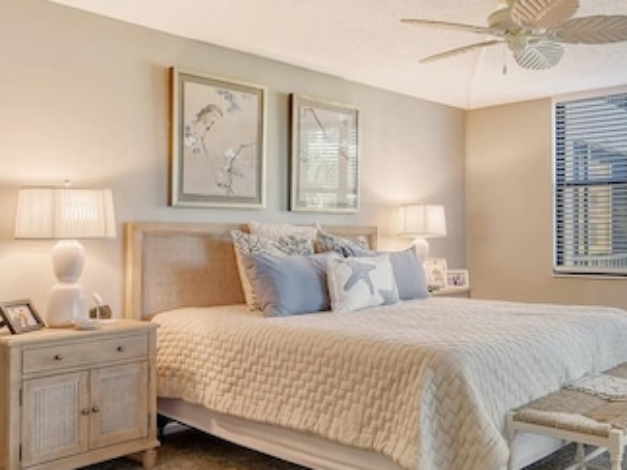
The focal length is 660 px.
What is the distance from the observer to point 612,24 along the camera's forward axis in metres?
2.70

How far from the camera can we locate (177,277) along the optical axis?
3760 mm

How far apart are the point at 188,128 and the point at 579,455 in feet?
8.77

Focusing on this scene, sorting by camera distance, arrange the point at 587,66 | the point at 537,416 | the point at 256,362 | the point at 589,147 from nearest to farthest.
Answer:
the point at 537,416, the point at 256,362, the point at 587,66, the point at 589,147

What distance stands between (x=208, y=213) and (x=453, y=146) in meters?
2.70

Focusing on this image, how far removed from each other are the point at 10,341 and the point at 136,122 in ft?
4.71

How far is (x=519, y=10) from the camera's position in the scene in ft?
8.64

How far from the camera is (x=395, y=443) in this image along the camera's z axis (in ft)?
7.68

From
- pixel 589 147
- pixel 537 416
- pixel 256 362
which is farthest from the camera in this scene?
pixel 589 147

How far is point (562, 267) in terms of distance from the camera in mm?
5432

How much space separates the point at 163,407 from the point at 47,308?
821 mm

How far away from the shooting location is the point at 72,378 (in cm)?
294

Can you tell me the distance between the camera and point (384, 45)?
4.01 metres

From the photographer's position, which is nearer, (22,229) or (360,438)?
(360,438)

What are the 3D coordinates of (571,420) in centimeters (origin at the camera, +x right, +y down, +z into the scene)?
(92, 66, 229)

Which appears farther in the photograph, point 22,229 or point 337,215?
point 337,215

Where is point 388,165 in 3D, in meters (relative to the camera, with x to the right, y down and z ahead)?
(0.60, -0.55, 5.23)

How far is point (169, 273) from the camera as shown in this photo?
3.73 metres

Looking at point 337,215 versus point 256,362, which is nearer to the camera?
point 256,362

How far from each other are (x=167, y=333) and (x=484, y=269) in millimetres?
3322

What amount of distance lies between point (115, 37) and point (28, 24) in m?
0.45

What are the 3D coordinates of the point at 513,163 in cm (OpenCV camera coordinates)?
(174, -62, 566)

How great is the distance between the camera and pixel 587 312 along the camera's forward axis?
335 centimetres
